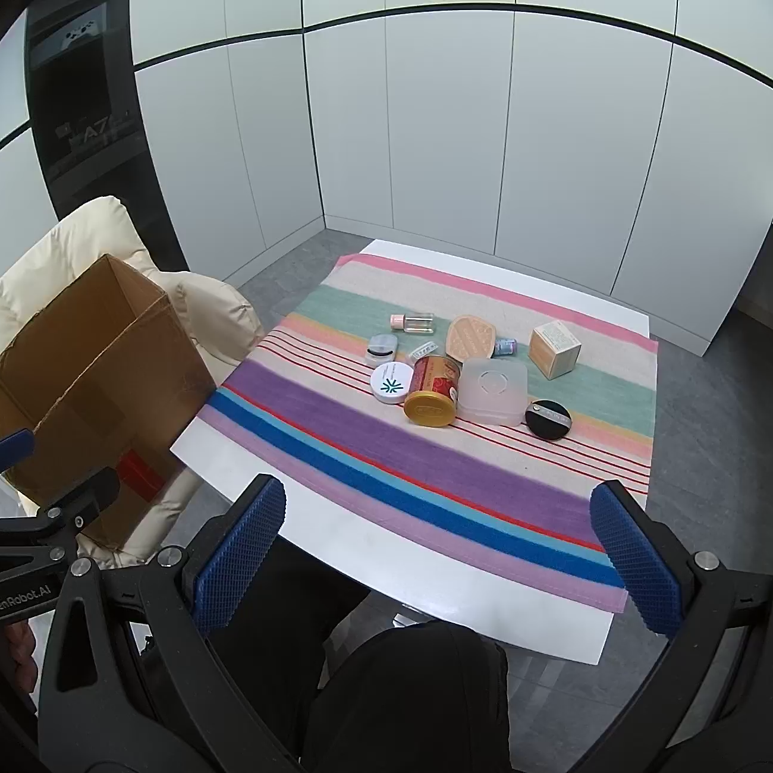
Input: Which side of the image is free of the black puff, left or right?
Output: left
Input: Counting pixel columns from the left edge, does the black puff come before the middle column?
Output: no
